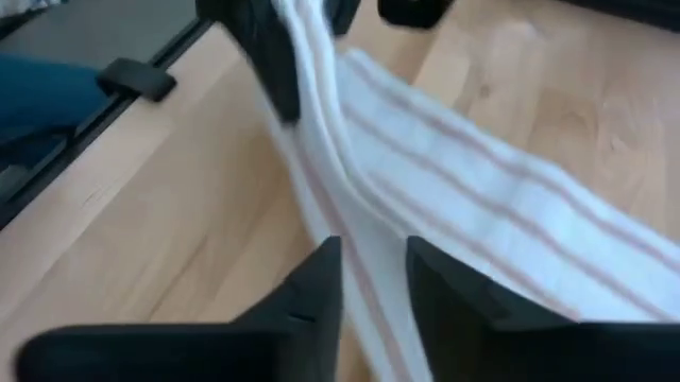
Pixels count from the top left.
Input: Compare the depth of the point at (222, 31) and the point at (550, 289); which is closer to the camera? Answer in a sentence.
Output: Of the point at (222, 31) and the point at (550, 289), the one in front from the camera's view is the point at (550, 289).
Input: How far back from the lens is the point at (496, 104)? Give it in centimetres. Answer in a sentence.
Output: Relative to the camera, the point at (496, 104) sits at a depth of 26.7 cm.
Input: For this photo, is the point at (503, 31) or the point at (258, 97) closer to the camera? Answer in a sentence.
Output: Of the point at (258, 97) and the point at (503, 31), the one nearer the lens is the point at (258, 97).
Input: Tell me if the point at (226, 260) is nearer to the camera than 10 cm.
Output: No.
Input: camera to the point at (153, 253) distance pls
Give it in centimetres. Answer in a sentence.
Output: Judging by eye, the point at (153, 253) is 20.0 cm from the camera.
